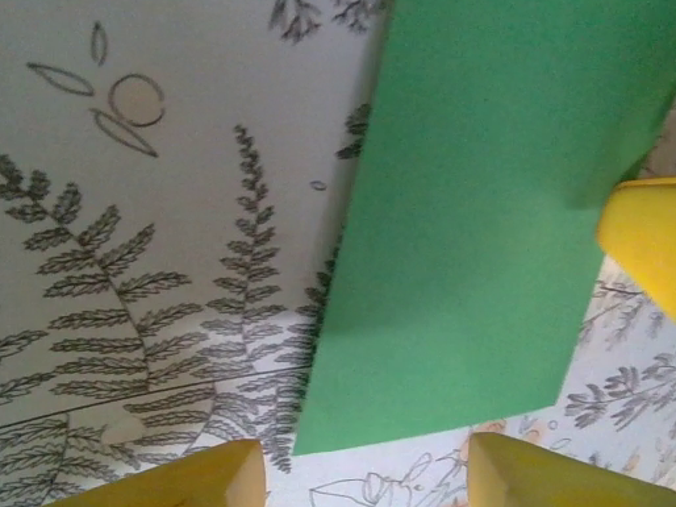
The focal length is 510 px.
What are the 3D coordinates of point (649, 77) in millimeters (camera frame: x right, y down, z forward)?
(81, -46, 131)

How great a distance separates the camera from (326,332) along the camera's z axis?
10.9 cm

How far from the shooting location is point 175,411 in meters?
0.098

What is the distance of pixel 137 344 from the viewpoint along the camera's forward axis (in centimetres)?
8.9

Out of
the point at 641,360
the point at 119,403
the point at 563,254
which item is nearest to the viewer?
the point at 119,403

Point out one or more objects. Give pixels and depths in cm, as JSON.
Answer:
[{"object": "green sheet", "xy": [512, 181], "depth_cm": 11.9}]

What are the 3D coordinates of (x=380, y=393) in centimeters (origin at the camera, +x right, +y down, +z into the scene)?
(1.0, 3.4, 12.4)

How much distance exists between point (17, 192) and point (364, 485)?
0.108m

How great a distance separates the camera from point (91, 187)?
77mm

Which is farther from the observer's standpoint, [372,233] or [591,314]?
[591,314]

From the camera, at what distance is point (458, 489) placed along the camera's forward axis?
0.160m

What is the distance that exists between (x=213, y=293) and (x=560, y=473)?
0.209 feet

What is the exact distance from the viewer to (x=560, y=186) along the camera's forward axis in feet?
0.422

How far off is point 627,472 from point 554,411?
0.324 feet

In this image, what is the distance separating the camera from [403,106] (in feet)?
0.321

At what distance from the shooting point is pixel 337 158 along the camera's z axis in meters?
0.096

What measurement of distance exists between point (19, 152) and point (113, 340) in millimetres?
33

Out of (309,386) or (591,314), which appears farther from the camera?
(591,314)
